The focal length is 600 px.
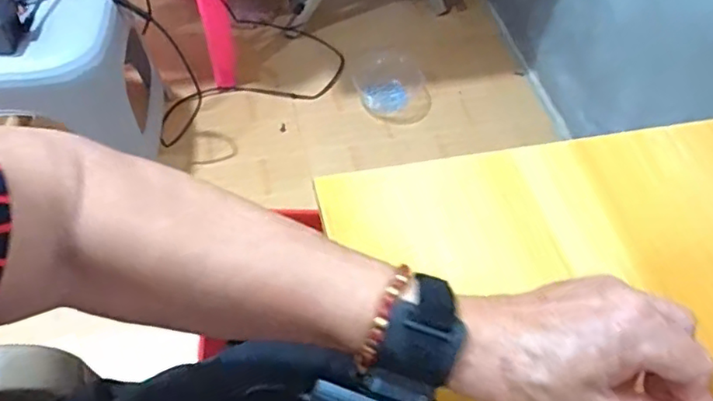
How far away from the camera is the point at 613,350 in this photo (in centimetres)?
27.1

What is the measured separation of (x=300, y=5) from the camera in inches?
46.64

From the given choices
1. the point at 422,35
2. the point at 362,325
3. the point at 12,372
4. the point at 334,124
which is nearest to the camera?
the point at 362,325

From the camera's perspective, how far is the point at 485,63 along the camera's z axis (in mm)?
1278

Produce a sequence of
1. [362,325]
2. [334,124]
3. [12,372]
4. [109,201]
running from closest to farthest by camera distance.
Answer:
[109,201], [362,325], [12,372], [334,124]

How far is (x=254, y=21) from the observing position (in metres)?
1.26

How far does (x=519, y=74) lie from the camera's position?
4.262ft

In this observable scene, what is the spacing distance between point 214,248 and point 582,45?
101.6 centimetres

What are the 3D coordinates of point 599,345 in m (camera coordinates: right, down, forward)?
(0.111, 0.066, 0.272)

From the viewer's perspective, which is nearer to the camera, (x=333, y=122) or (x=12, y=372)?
(x=12, y=372)

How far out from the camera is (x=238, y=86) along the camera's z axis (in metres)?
1.18

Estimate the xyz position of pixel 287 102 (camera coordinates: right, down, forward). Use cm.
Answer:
(-13.6, -19.3, 118.1)

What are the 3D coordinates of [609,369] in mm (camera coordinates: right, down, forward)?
(115, 77, 271)

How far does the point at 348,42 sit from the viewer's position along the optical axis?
131.1cm

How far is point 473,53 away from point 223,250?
1128 millimetres

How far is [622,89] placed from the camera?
101.3cm

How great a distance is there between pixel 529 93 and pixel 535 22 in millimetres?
143

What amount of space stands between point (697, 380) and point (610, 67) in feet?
2.83

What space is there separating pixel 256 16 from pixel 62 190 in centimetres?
111.7

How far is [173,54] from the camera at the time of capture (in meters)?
1.16

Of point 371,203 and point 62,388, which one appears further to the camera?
point 371,203

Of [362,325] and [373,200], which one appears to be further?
[373,200]

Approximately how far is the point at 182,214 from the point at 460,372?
0.484ft
